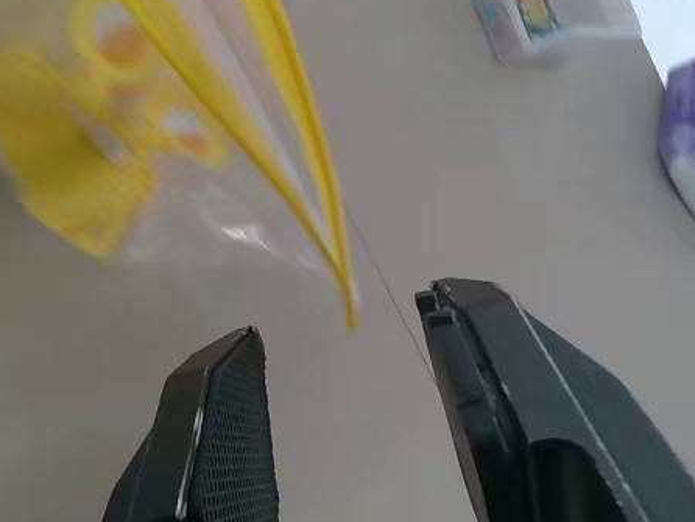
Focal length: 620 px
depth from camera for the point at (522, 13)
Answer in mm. 419 mm
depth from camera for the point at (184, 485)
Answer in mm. 63 mm
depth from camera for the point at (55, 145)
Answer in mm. 173 mm
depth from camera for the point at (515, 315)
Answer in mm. 74 mm
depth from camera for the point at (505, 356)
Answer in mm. 69 mm
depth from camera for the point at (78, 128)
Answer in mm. 164 mm
